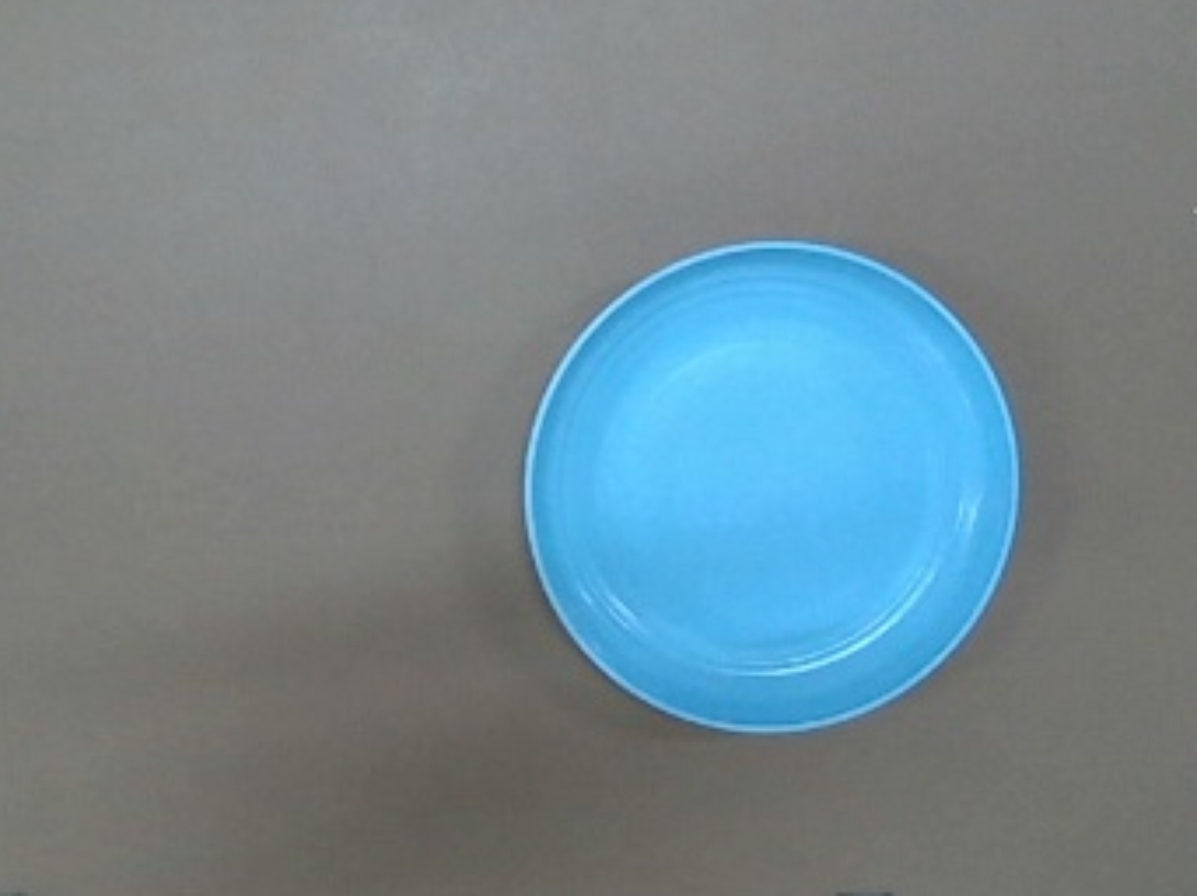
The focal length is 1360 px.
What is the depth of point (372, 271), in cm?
55.0
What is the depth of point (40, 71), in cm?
54.0
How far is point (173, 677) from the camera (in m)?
0.565
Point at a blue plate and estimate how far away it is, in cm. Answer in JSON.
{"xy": [771, 453], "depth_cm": 55.5}
